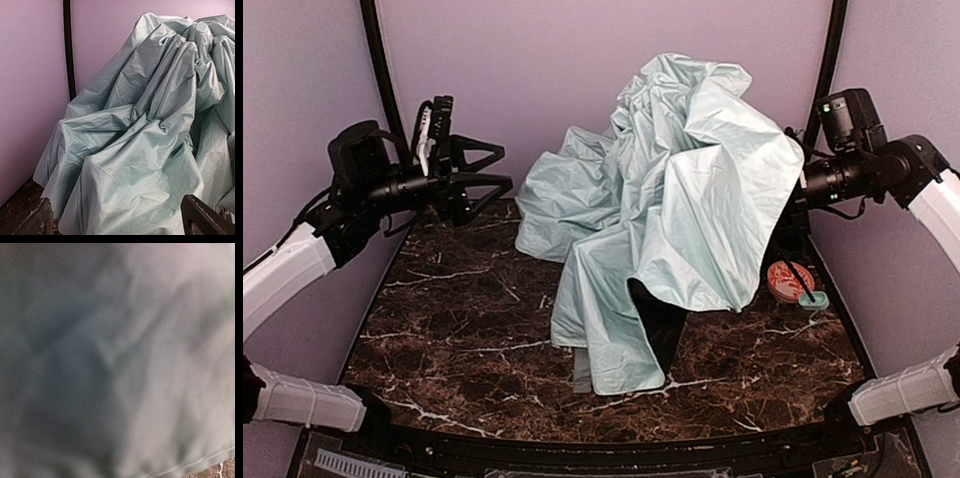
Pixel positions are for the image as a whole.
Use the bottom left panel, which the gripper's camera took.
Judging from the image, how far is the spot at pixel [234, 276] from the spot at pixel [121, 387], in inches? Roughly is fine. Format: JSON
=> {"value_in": 7}
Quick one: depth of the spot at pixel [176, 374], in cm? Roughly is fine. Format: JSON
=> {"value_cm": 12}
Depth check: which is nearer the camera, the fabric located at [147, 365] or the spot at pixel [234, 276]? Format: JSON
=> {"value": "fabric located at [147, 365]"}
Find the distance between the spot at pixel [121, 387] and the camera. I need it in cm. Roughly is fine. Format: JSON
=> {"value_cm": 10}
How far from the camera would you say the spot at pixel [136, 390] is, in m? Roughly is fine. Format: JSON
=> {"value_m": 0.11}
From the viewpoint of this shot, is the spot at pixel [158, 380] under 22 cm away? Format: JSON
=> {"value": true}
